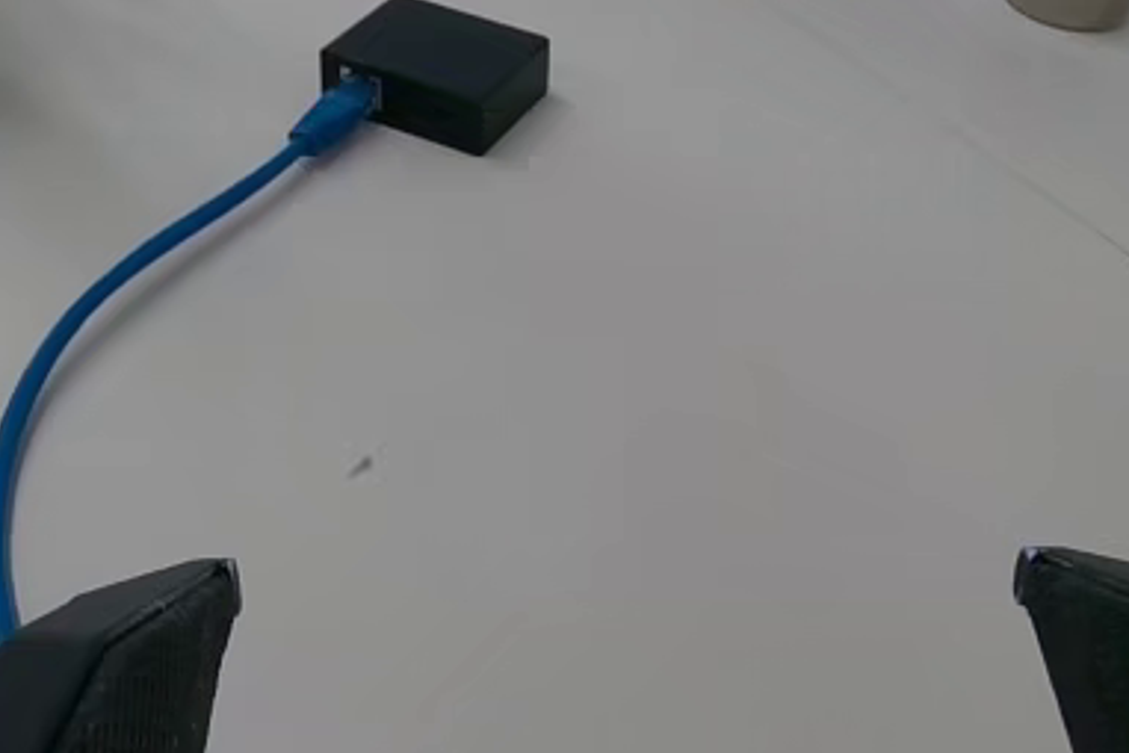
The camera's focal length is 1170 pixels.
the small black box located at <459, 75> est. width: 6 centimetres
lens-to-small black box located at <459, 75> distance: 33 centimetres
